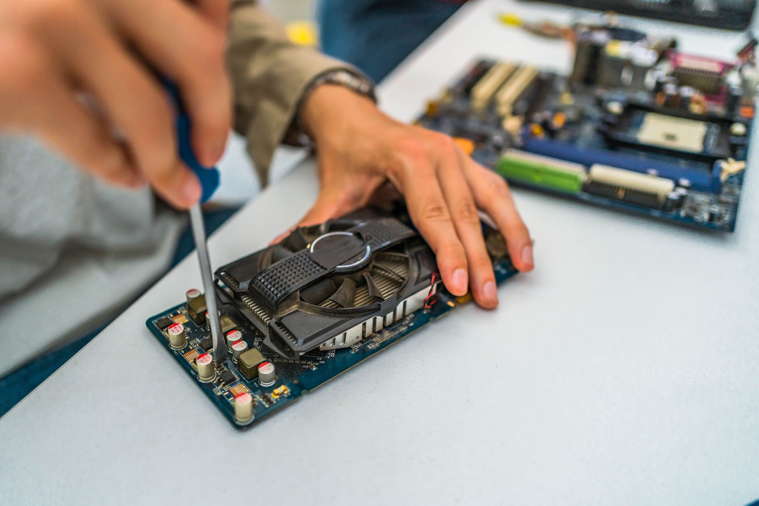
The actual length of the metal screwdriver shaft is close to 8 cm.
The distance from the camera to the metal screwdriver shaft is 46 cm.
